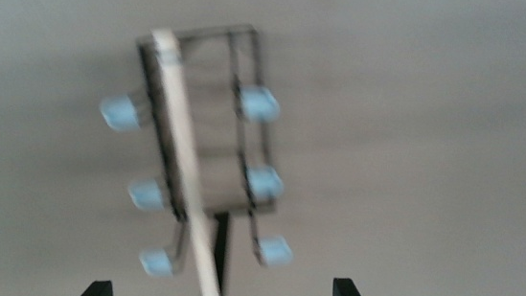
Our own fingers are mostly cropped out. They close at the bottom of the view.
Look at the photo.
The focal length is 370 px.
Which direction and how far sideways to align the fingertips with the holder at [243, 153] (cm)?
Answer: Right: 0.4 centimetres.
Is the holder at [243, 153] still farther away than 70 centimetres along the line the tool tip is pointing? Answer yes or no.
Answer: No.
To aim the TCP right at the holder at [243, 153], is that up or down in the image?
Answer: Up.
